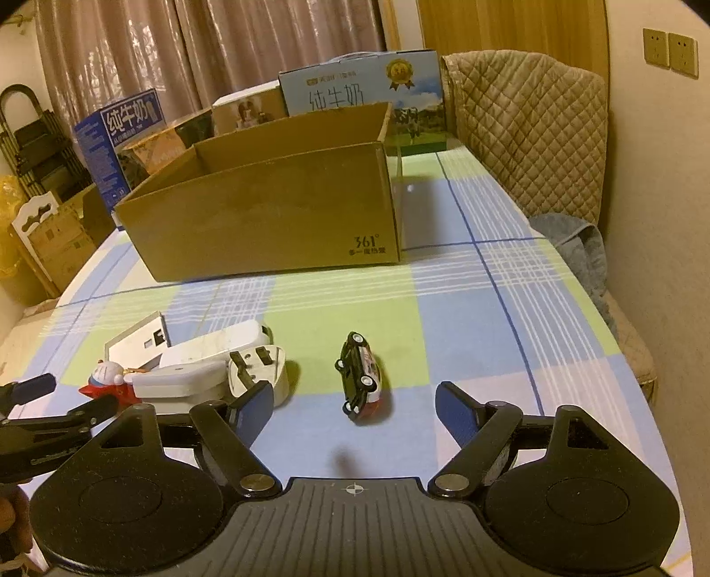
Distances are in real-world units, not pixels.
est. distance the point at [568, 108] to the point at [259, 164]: 70.1 cm
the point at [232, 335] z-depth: 28.4 cm
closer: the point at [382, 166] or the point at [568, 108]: The point at [382, 166]
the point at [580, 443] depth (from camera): 6.8 cm
